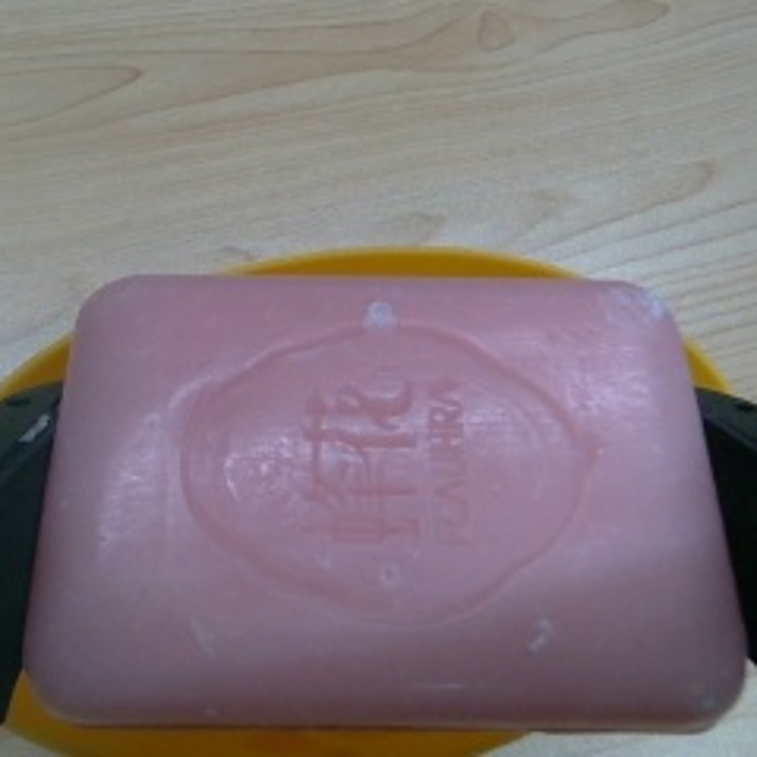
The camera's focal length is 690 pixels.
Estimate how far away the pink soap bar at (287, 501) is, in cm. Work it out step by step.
Real size: about 7.5 cm
Edge pixels: (50, 499), (715, 505)
Size in the image = sqrt((715 - 50)^2 + (505 - 499)^2) = 665 px
Depth = focal length * real size / size in the image = 690 * 7.5 / 665 = 7.8 cm
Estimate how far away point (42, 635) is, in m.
0.072
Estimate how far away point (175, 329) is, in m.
0.082
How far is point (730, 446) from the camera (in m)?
0.079
